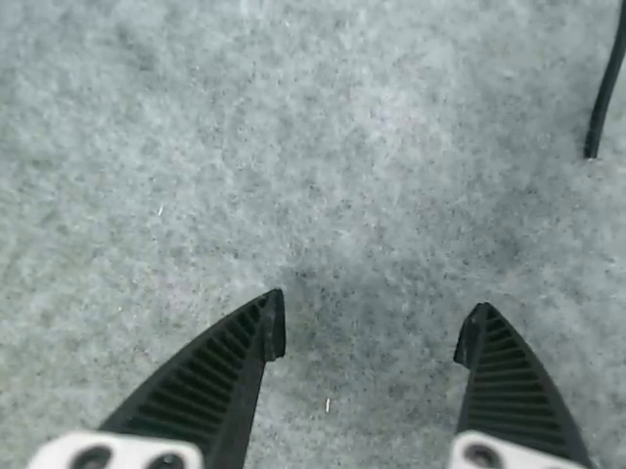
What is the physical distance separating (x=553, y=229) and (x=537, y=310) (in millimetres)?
26

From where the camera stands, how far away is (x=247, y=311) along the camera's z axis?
114mm

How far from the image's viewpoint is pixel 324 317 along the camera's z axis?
0.442ft

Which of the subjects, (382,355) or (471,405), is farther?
(382,355)

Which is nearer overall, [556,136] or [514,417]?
[514,417]

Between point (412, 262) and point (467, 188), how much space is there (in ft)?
0.095

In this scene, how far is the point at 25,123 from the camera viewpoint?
0.405 ft

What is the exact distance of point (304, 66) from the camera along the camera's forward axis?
5.16 inches

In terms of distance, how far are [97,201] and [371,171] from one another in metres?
0.080

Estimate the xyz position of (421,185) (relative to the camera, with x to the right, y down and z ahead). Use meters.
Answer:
(0.031, -0.015, 0.136)

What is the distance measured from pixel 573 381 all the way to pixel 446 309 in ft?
0.162

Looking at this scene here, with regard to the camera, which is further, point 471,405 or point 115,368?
point 115,368

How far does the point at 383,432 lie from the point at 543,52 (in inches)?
5.08

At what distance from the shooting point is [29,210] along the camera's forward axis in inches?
4.90

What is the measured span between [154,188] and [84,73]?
0.037m

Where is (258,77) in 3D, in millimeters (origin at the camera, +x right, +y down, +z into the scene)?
(-19, -46, 130)

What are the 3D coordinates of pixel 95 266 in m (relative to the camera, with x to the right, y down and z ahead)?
(-0.065, 0.009, 0.127)

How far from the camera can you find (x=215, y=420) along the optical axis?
85 mm

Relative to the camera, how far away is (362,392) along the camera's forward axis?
0.137 meters

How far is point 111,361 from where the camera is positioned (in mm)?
129

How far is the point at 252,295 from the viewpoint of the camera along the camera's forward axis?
0.433 ft
